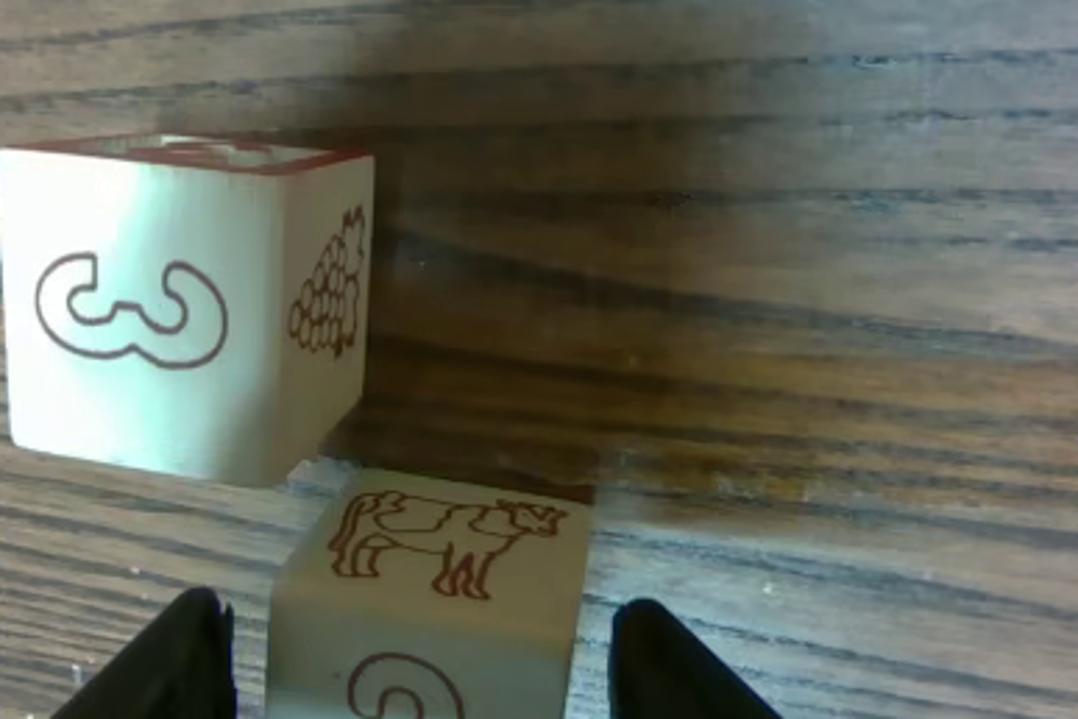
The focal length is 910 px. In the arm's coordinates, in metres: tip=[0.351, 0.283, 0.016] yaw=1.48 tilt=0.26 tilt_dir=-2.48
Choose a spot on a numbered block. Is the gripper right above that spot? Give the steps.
Numbered block: at (430, 583)
Where the gripper would land: (440, 643)
Error right in the picture ~ -0.001 m
Error up in the picture ~ 0.008 m
Picture right, in the arm's axes = (cos(yaw), sin(yaw)) = (cos(1.48), sin(1.48)) = (0.091, 0.996)
Picture up, in the arm's axes = (-sin(yaw), cos(yaw)) = (-0.996, 0.091)
Move = error right * picture right + error up * picture up = -0.001 * (0.091, 0.996) + 0.008 * (-0.996, 0.091) = (-0.008, 0.000) m
Goal = tip + move = (0.351, 0.283) + (-0.008, 0.000) = (0.343, 0.283) m
Distance to move = sqrt((-0.008)**2 + 0.000**2) = 0.008 m
Lined up (within 0.02 m)? 0.008 < 0.02, so yes
